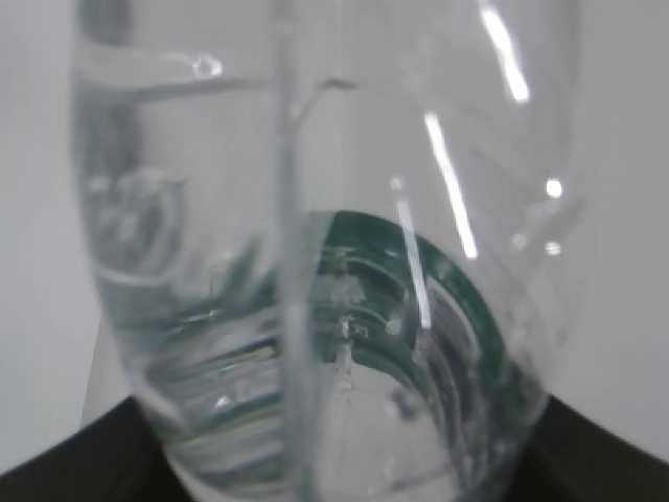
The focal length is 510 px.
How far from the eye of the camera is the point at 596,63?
0.33 m

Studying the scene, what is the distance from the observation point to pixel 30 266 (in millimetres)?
386

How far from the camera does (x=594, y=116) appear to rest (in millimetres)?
328

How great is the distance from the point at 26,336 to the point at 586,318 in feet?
1.28

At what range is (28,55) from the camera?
374 mm

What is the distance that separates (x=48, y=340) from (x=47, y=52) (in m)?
0.22

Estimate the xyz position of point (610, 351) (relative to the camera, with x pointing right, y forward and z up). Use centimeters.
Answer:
(17.0, 32.0, -7.4)

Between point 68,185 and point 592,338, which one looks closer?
point 592,338

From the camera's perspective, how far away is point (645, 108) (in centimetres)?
31.2

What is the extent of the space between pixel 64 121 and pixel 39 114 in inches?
1.11

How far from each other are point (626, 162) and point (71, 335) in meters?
0.43

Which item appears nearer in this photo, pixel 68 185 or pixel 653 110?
pixel 653 110

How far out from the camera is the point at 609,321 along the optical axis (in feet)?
1.05

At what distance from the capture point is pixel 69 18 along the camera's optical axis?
1.374ft

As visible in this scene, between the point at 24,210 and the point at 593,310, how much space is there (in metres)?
0.40

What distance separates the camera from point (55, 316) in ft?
1.35

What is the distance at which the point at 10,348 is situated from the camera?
1.207 ft

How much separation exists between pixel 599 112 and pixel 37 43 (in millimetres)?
397

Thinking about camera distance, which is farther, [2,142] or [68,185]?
[68,185]

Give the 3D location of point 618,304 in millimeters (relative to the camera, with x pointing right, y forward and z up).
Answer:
(173, 317, -44)

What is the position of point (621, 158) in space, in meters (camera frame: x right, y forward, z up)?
(0.174, 0.316, 0.045)
